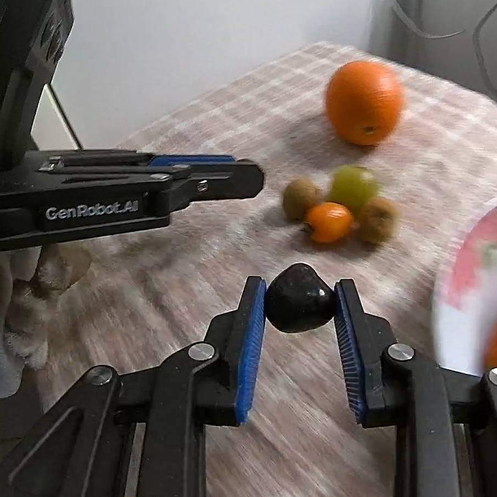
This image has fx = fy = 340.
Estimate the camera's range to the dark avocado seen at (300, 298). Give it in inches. The depth is 4.5 inches.
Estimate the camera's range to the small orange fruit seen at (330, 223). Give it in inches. The depth is 7.6 inches.
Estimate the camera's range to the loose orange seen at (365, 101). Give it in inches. The depth is 9.2 inches.
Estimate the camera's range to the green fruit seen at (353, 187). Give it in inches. The depth is 8.1 inches.
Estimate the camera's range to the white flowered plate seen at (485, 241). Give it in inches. The depth is 6.2 inches.
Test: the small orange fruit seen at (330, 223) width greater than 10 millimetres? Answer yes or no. yes
